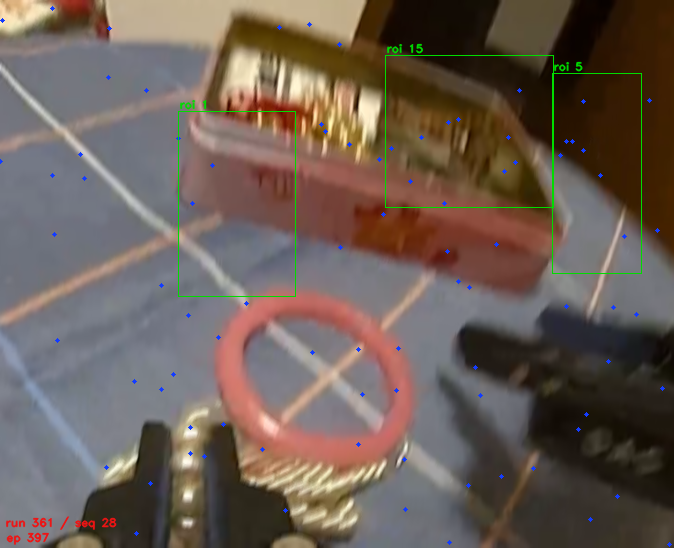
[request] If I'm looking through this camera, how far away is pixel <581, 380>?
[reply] 0.144 m
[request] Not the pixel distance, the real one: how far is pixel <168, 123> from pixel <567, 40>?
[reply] 3.343 m
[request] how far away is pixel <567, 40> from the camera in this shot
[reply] 2.977 m
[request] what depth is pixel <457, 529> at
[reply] 0.185 m
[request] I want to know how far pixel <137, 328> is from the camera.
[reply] 0.192 m
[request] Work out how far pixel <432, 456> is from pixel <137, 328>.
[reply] 0.120 m
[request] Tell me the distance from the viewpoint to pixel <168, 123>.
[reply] 0.295 m
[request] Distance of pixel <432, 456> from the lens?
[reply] 0.205 m
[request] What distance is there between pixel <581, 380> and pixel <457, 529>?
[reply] 0.077 m
